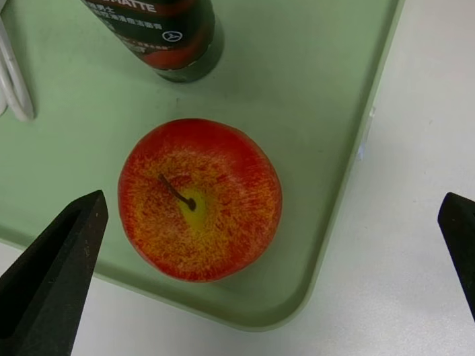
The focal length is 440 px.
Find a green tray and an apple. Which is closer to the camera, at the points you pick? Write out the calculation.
Green tray: pixel (7, 168), depth ≈ 28.5 cm
Apple: pixel (198, 177), depth ≈ 18.9 cm
Depths: 18.9 < 28.5
Closer to the camera: apple
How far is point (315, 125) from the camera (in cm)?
24.6
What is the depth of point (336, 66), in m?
0.243
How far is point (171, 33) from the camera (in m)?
0.197
